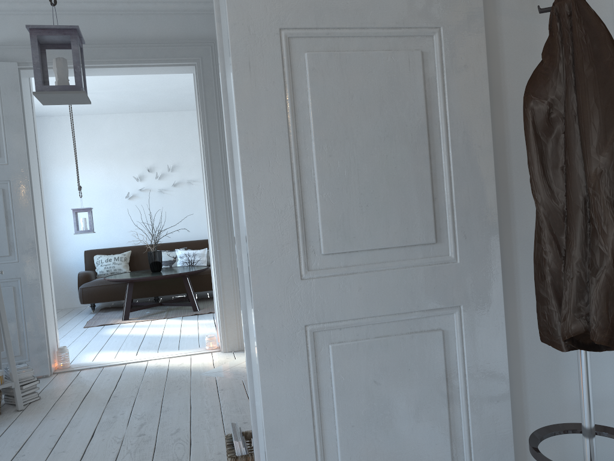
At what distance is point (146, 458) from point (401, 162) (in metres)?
1.88

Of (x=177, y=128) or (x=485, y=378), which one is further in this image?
(x=177, y=128)

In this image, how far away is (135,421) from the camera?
2.92 meters

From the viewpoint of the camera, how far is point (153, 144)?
8.02 m

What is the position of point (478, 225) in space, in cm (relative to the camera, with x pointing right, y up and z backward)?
(45, 4, -139)

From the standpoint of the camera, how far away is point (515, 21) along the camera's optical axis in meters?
1.50

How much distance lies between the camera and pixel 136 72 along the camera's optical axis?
4301 millimetres

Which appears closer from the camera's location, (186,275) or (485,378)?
(485,378)

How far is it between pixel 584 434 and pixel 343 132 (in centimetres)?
89

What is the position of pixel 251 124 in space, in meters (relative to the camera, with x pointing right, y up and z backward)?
(-0.13, 0.27, -1.26)

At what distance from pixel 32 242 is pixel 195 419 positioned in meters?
2.03

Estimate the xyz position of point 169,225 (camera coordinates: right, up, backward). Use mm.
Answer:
(-2087, 226, -8099)

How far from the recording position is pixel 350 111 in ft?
4.31

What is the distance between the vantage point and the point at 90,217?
6581mm

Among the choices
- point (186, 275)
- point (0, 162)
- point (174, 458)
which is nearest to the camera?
point (174, 458)

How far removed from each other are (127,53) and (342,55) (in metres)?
3.31

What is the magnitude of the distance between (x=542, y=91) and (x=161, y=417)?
260cm

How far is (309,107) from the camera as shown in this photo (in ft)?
4.26

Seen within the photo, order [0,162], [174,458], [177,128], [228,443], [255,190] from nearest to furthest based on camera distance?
[255,190] < [228,443] < [174,458] < [0,162] < [177,128]

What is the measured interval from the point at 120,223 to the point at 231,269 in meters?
4.28

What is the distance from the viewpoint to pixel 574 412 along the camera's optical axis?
1.57 meters

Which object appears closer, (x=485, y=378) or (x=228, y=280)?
(x=485, y=378)

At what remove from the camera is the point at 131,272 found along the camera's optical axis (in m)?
7.09
